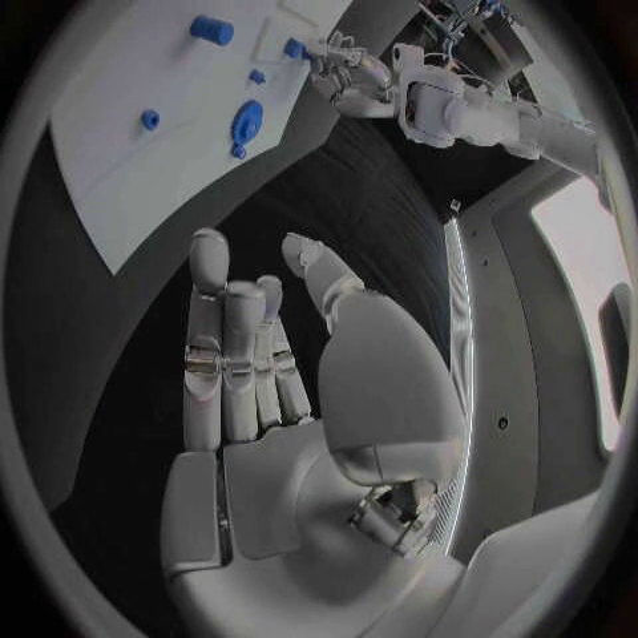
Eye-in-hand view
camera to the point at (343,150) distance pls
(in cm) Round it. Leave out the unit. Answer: 138
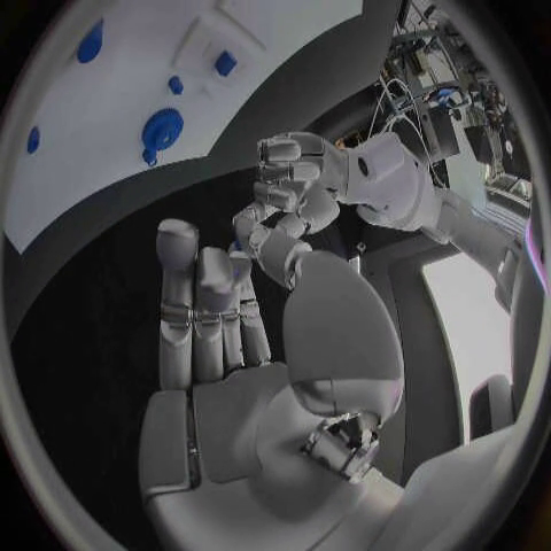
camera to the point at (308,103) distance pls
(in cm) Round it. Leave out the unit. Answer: 35
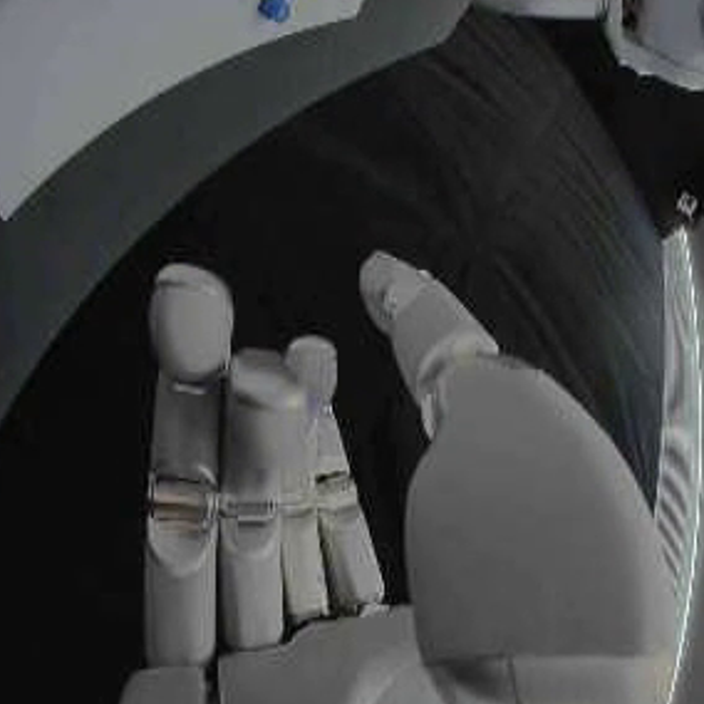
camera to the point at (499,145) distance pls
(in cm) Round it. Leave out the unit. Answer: 124
